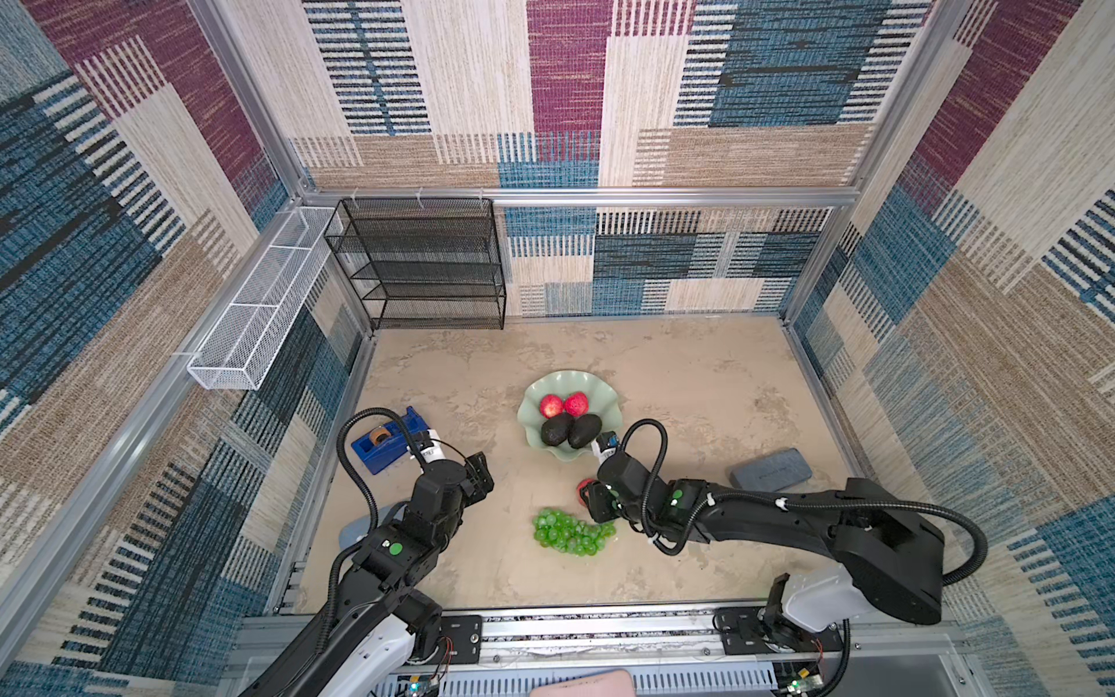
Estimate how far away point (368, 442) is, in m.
0.930
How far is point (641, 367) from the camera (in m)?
1.130
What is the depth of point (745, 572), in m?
0.817
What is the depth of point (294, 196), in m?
0.937
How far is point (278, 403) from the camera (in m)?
0.883
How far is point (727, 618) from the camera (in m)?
0.773
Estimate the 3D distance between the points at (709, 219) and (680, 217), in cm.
7.0
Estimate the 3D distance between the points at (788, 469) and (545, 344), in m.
0.638
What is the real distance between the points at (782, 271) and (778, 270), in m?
0.013
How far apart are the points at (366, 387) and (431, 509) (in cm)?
63.7
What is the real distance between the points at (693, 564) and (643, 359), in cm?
50.4
